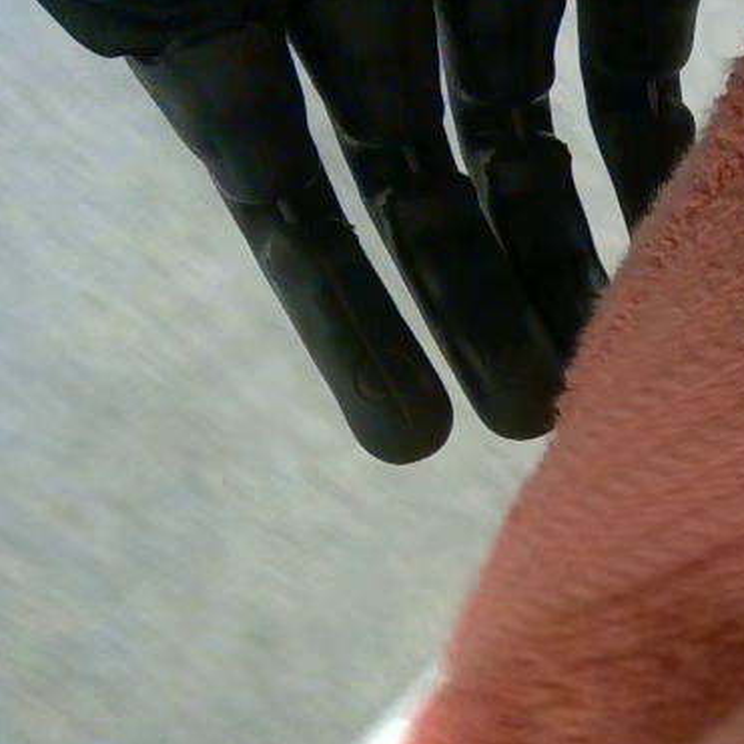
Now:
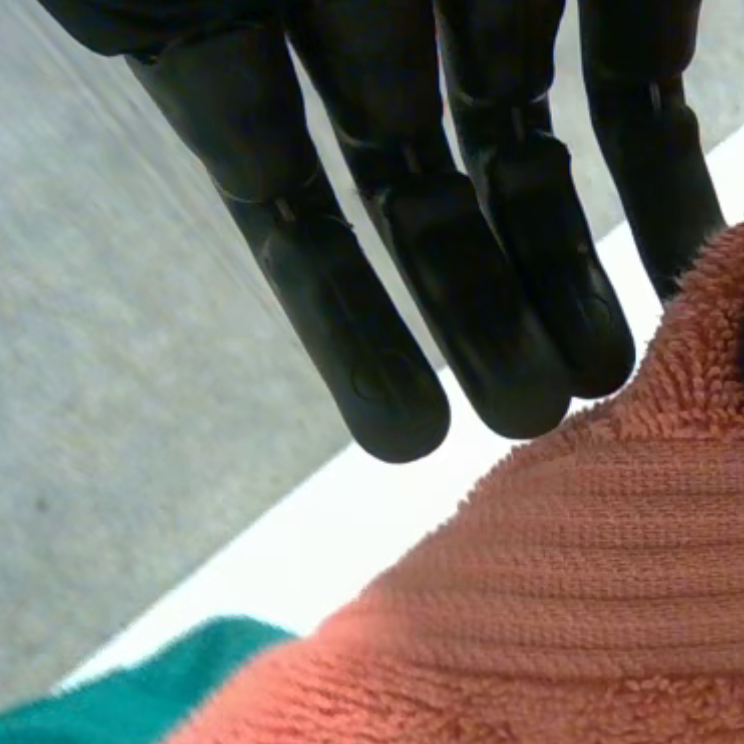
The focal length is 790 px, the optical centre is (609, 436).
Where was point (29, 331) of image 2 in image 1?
[241, 460]
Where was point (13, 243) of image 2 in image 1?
[224, 372]
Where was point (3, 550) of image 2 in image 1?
[225, 690]
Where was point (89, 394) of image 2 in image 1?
[298, 518]
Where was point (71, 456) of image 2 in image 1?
[284, 585]
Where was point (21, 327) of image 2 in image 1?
[234, 457]
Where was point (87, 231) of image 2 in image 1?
[290, 353]
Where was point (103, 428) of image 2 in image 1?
[313, 553]
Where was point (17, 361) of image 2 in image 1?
[231, 492]
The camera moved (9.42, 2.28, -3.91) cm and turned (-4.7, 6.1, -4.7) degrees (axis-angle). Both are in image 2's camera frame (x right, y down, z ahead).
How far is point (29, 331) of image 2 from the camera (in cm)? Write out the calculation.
Match in image 1: (241, 460)
Lens distortion: too large to triangulate
Estimated depth ≈ 51.0 cm
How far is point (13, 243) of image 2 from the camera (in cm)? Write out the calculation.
Match in image 1: (224, 372)
Lens distortion: too large to triangulate
Estimated depth ≈ 50.2 cm
